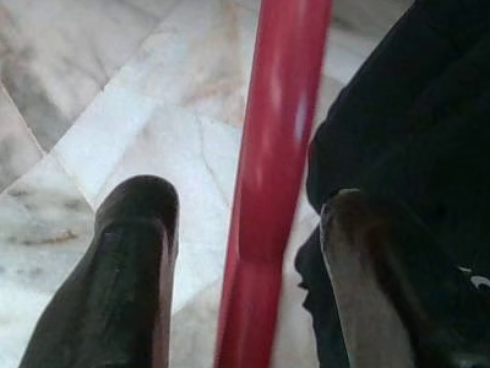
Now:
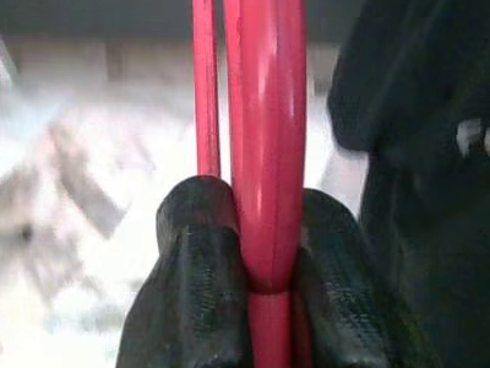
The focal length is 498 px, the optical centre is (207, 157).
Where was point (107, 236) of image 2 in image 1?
[45, 146]
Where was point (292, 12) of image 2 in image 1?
moved
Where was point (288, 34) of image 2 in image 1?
moved
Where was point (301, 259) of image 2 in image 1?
on the gripper
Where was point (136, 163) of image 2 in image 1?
[87, 68]
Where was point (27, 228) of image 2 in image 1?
out of view
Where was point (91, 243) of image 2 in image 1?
[27, 152]
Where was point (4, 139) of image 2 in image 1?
out of view
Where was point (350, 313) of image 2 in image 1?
on the gripper
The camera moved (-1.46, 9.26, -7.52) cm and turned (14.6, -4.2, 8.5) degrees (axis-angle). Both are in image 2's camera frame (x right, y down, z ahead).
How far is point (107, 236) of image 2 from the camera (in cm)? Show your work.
Match in image 1: (45, 146)
Lens distortion: small
With the camera's turn undone = (45, 146) rotated by (-14.6, 4.2, -8.5) degrees = (90, 296)
Disparity in y = 296 − 236 = 60 px
Pixels from centre = 296 − 157 = 139 px
Depth = (focal length × move down − pixels from centre × move ahead) / disparity = (498 × 9.26 − 139 × (-7.52)) / 60 = (4611.48 − (-1045.28)) / 60 = 5656.76 / 60 = 94.3 cm
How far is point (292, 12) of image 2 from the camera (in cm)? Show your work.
Match in image 1: it moved, so can't triangulate
Depth by eye ≈ 6.5 cm
